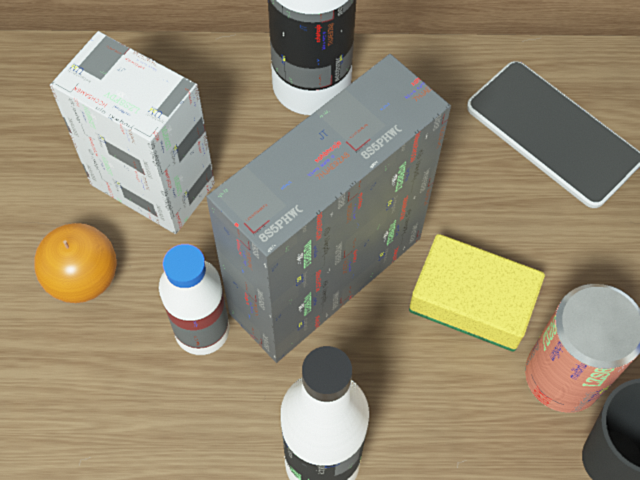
**Question:** Depth of the phone at (555, 134) from the viewer? [cm] Leave out the unit.
**Answer:** 92.3

**Question:** Could you estimate how far the box at (328, 205) is from the camera? [cm] Leave out the unit.
**Answer:** 65.6

**Question:** Need depth of the bottle at (324, 419) from the camera. [cm] Leave out the unit.
**Answer:** 62.8

**Question:** In this picture, how far from the camera is point (205, 62)? [cm] Leave out the unit.
**Answer:** 96.5

**Question:** dist the phone at (555, 134) to the box at (328, 205)? [cm] Leave out the unit.
**Answer:** 35.1

